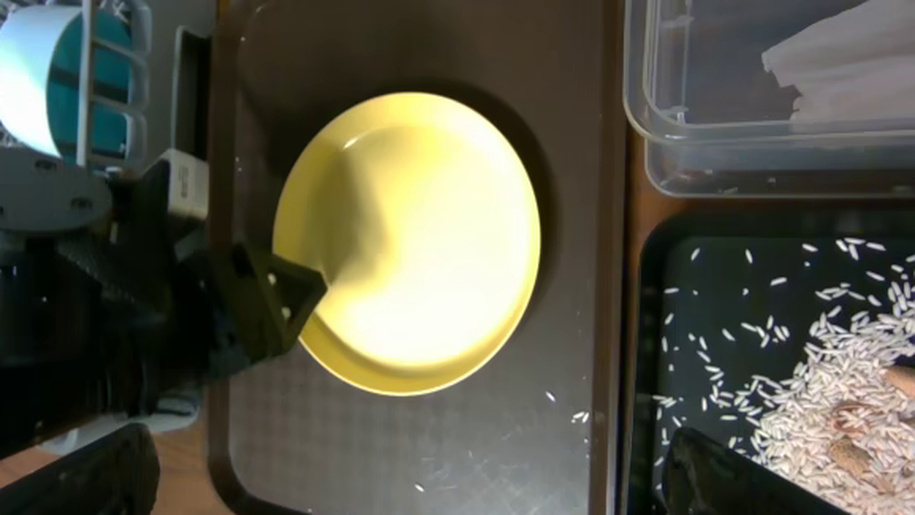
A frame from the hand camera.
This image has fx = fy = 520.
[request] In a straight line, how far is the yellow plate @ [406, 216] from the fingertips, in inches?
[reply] 9.9
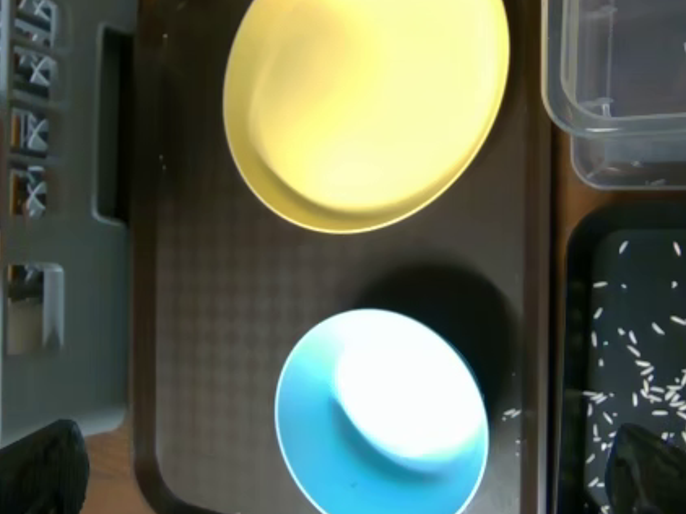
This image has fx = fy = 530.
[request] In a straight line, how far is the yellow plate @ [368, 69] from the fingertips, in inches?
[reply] 11.1
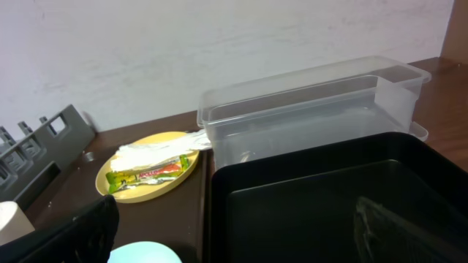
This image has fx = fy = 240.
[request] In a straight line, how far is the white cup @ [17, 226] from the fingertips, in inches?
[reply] 11.9
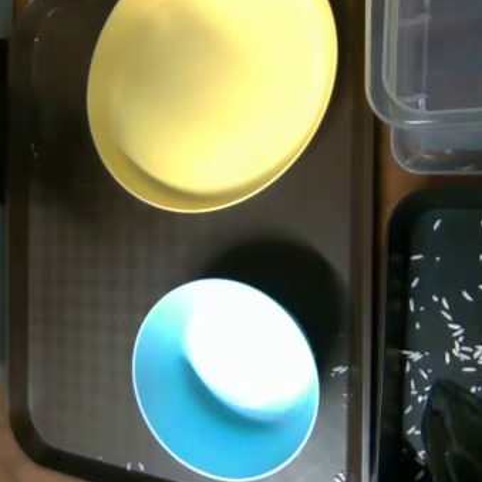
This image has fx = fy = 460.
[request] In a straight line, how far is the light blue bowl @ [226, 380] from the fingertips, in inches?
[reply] 9.2
